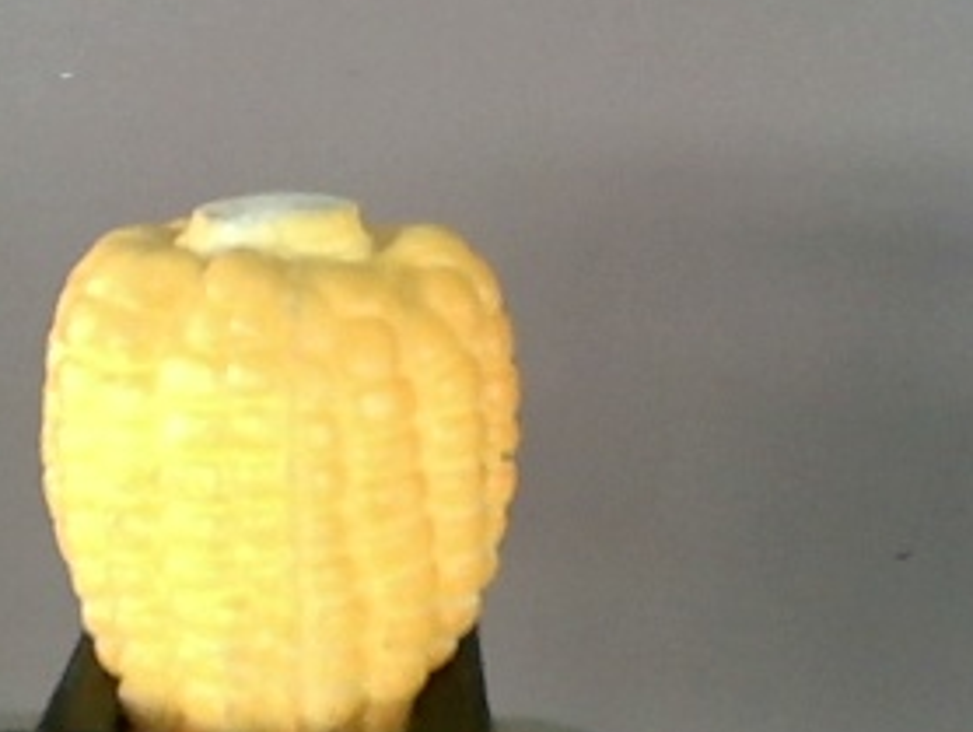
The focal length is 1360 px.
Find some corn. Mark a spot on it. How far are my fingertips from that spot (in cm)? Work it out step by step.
Where the fingertips would meet: pixel (294, 667), depth ≈ 16.4 cm
Corn: pixel (278, 432), depth ≈ 12.0 cm
Forward = object depth - fingertip depth = 12.0 - 16.4 = -4.4 cm
Right of the fingertips ≈ 0.1 cm
Down from the fingertips ≈ -3.7 cm
Distance = sqrt(forward^2 + right^2 + down^2) = sqrt((-4.4)^2 + 0.1^2 + (-3.7)^2) = 5.7 cm
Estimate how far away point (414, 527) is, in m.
0.13
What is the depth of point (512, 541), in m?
0.40
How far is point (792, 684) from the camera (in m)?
0.40
